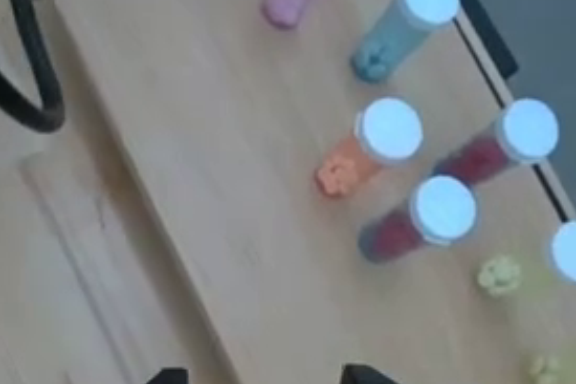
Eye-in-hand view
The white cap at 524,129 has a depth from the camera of 29.0 cm.
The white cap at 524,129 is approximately 2.7 cm in width.
